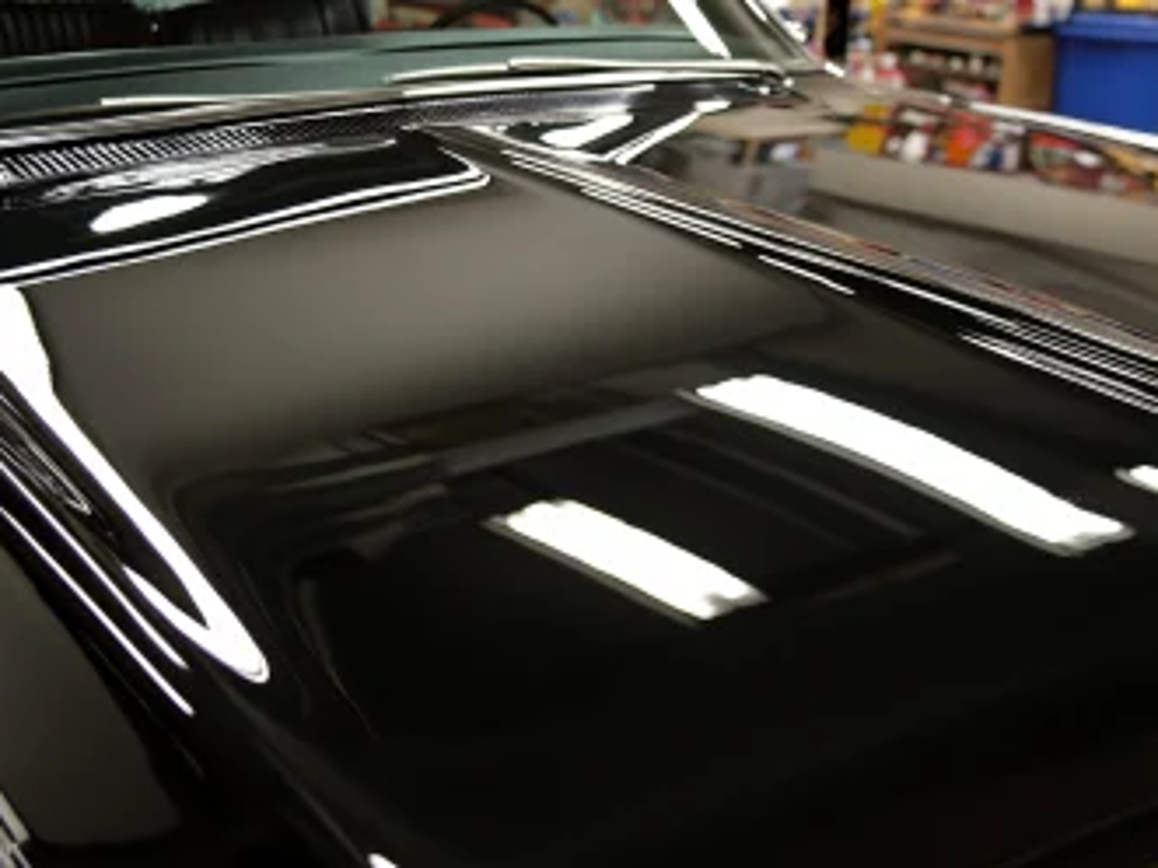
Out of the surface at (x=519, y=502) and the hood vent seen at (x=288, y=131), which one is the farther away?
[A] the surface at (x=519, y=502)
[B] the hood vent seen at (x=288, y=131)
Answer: B
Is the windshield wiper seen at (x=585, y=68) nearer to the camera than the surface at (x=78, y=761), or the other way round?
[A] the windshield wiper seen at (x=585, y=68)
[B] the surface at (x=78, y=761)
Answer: B
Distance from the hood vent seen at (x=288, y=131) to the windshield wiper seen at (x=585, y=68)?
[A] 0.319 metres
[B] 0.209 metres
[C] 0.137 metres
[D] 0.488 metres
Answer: D
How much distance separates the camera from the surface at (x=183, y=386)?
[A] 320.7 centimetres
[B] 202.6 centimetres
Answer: B
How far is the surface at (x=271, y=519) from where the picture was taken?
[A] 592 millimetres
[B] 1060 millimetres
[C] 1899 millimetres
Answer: C
